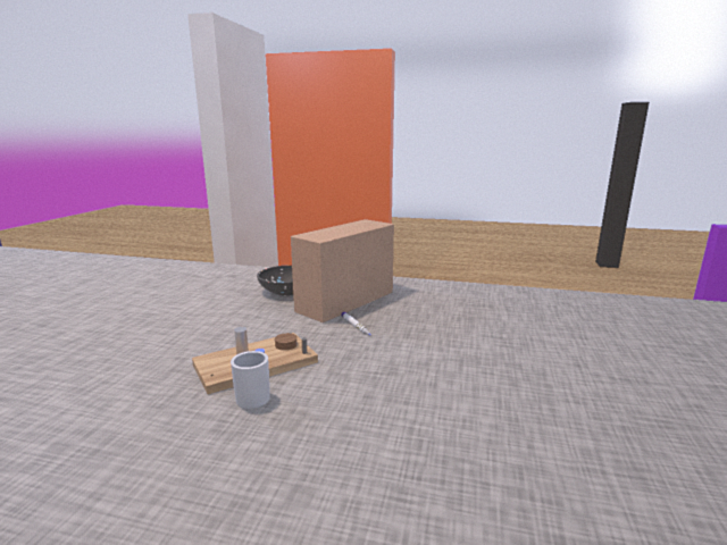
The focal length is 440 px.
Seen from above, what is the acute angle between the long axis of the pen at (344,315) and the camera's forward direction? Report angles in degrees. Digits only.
29
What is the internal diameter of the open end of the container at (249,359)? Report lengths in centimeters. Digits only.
3.2
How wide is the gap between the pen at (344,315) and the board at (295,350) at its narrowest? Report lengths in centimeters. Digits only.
9.0
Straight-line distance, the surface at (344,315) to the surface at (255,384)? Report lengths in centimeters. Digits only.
24.3
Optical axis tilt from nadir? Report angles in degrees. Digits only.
72
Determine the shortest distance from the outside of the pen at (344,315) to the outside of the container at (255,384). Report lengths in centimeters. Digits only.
17.7
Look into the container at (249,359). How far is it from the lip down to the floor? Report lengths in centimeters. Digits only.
4.1
